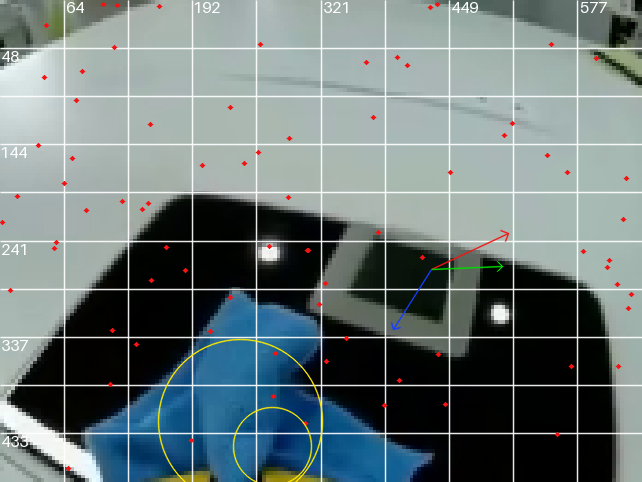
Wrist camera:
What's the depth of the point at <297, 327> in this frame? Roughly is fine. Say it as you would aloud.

Thirteen centimetres.

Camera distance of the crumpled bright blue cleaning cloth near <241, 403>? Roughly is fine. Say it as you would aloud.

Eleven centimetres.

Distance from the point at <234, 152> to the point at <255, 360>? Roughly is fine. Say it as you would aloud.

Nineteen centimetres.

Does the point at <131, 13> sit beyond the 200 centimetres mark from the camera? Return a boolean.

False

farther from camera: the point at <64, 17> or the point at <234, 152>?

The point at <64, 17>.

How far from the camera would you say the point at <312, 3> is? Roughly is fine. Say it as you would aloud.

Seventy-four centimetres.

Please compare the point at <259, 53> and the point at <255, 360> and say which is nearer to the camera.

The point at <255, 360>.

